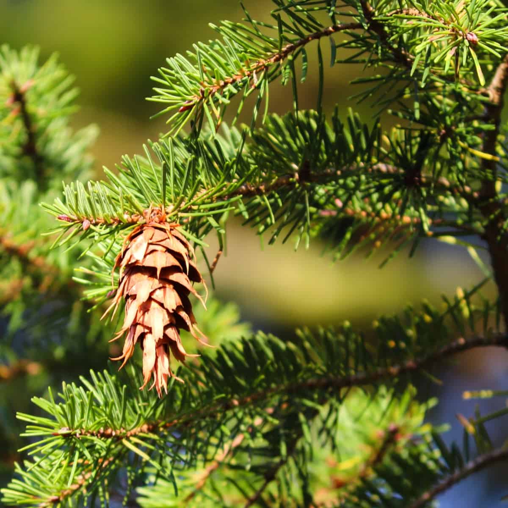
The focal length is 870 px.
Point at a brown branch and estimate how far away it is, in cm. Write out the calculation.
Position in the image: (28, 127)
Opposite edges: (15, 81), (41, 183)
Span in the image = sqrt((41 - 15)^2 + (183 - 81)^2) = 105 px
Physical span ≈ 6.6 cm
Depth = focal length * physical span / span in the image = 870 * 6.6 / 105 = 54.7 cm
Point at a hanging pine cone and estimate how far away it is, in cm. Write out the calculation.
Position in the image: (156, 298)
Opposite edges: (156, 222), (159, 396)
Span in the image = sqrt((159 - 156)^2 + (396 - 222)^2) = 174 px
Physical span ≈ 6.4 cm
Depth = focal length * physical span / span in the image = 870 * 6.4 / 174 = 32.0 cm
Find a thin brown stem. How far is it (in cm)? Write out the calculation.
Position in the image: (263, 64)
Opposite edges: (179, 109), (359, 23)
Span in the image = sqrt((359 - 179)^2 + (109 - 23)^2) = 199 px
Physical span ≈ 7.6 cm
Depth = focal length * physical span / span in the image = 870 * 7.6 / 199 = 33.2 cm
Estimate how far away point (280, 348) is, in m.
0.41
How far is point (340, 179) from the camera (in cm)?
37.2
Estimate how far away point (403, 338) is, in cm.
43.9
